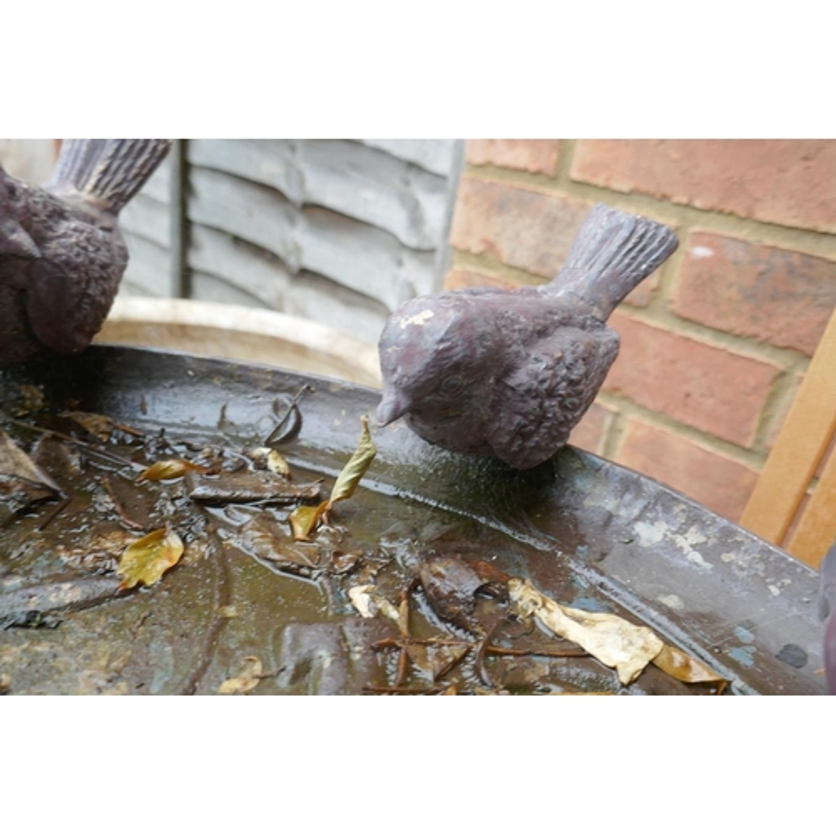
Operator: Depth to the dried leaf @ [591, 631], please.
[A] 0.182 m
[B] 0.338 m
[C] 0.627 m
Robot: B
